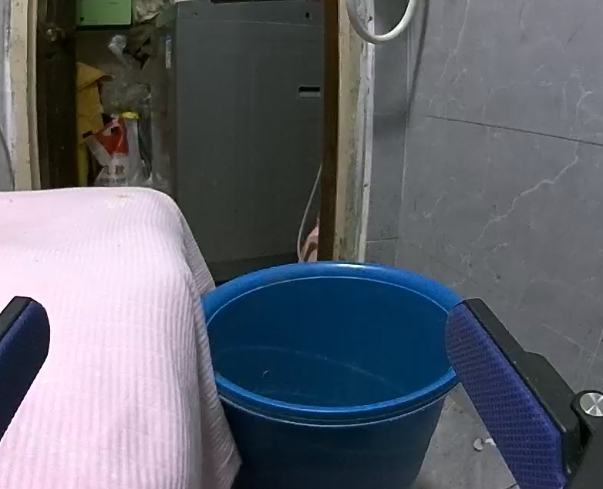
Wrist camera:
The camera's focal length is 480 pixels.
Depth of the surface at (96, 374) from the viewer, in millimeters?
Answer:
Approximately 223 mm.
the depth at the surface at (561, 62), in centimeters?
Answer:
Approximately 60.7 cm.
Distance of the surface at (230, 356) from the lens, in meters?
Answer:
Approximately 0.499 m.
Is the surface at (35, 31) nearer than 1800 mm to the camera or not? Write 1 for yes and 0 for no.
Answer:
1
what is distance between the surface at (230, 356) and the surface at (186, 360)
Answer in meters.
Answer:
Approximately 0.224 m.
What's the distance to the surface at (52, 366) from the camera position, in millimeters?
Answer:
Approximately 216 mm.
